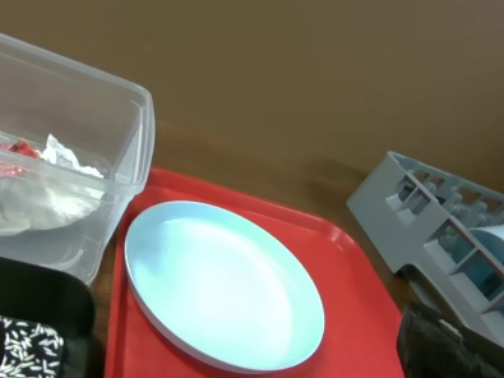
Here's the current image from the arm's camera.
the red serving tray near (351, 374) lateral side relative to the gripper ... Right
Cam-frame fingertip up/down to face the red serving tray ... Down
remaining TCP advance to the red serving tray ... 17cm
